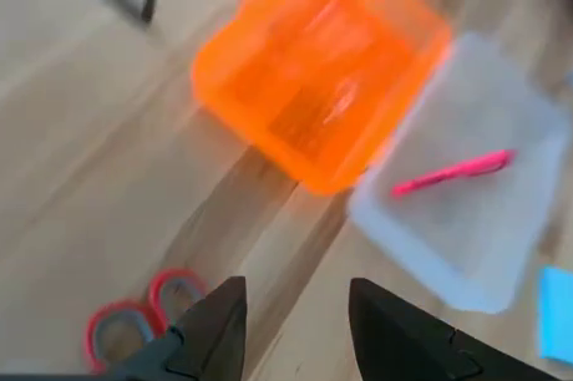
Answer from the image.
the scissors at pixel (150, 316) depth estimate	236 mm
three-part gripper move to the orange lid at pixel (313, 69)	right 26 mm; up 65 mm; forward 257 mm
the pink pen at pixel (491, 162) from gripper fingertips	304 mm
